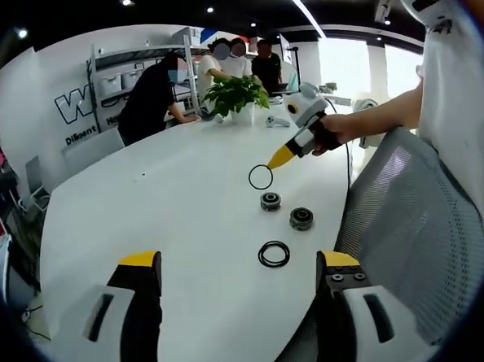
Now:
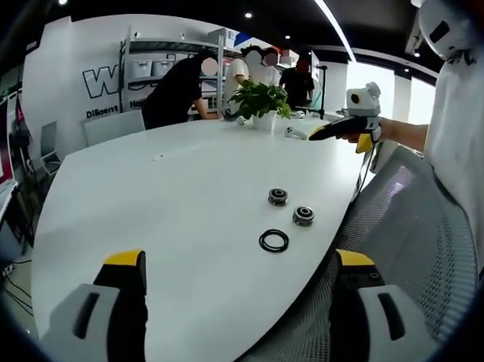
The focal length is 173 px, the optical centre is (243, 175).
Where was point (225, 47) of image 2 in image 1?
[191, 46]
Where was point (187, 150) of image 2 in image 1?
[168, 163]
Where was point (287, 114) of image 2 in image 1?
[265, 103]
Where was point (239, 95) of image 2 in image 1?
[213, 93]
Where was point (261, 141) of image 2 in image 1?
[243, 136]
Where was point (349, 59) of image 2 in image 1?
[319, 36]
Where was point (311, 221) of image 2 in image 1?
[310, 224]
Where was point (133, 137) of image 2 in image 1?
[115, 156]
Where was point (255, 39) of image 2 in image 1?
[220, 32]
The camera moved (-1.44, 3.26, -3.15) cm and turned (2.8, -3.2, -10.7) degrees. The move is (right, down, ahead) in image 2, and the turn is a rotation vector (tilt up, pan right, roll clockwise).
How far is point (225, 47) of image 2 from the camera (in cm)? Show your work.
In image 1: (191, 46)
Lens distortion: too large to triangulate
Depth ~ 230.1 cm
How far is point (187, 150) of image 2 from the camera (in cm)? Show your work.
In image 1: (168, 163)
Lens distortion: too large to triangulate
Depth ~ 63.8 cm
